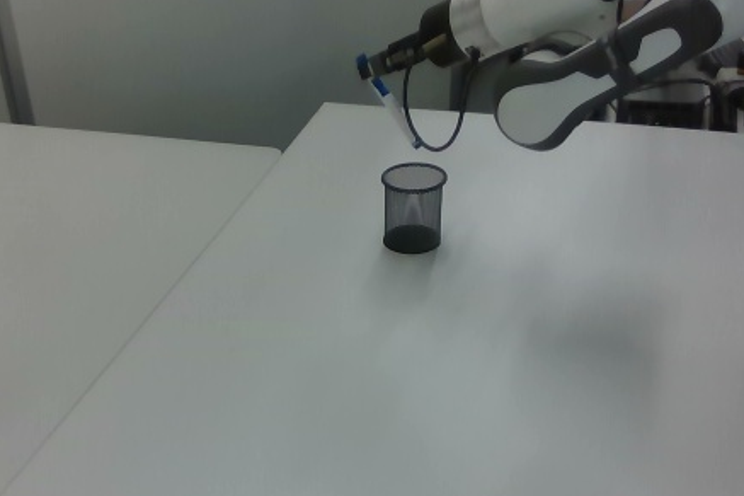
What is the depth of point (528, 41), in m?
1.18
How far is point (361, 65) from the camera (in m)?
1.35
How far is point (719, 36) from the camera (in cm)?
98.8
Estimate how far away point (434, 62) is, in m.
1.26
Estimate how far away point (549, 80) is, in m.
1.09
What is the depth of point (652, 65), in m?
1.02
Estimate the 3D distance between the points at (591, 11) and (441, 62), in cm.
20.5
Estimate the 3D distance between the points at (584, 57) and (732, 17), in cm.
14.0
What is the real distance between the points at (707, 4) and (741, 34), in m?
0.05
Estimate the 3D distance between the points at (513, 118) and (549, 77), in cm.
5.8
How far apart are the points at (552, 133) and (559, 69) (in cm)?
7.0
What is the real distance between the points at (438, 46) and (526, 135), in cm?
18.8
